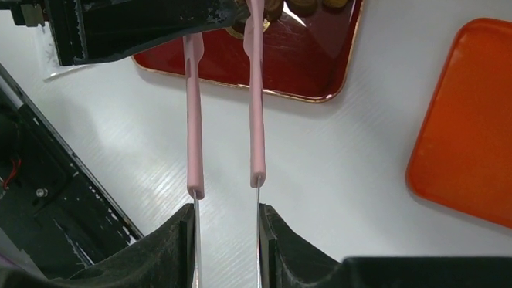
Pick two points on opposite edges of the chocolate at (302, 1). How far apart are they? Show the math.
Real span ≈ 3.1 cm
Edge pixels: (286, 1), (317, 1)
Span in the image = 317 - 286 = 31 px
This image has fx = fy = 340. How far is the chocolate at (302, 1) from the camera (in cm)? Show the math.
Depth = focal length · real span / span in the image = 340 · 3.1 / 31 = 34.0 cm
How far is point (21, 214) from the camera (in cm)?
41.0
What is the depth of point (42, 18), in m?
0.128
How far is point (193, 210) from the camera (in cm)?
13.6
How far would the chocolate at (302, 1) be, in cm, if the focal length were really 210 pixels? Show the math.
Depth = focal length · real span / span in the image = 210 · 3.1 / 31 = 21.0 cm
